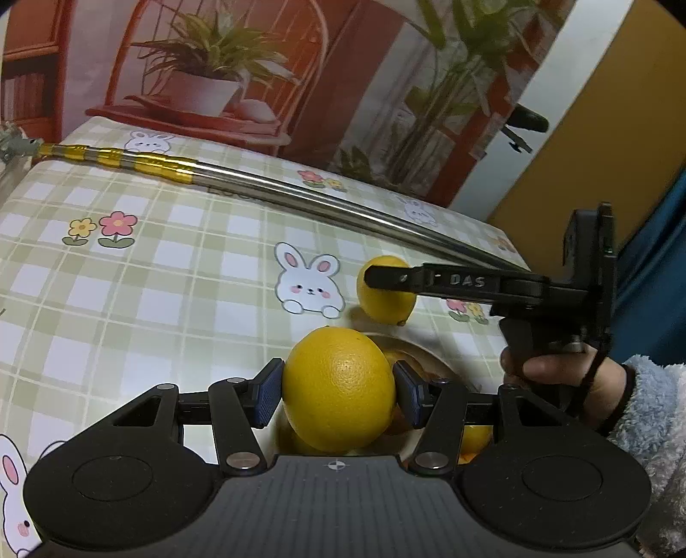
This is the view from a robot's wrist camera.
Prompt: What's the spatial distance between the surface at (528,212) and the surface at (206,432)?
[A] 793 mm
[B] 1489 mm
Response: [A] 793 mm

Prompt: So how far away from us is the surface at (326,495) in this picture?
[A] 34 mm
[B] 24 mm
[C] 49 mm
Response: [C] 49 mm

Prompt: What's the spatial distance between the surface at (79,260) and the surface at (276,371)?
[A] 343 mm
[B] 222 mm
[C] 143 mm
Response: [B] 222 mm

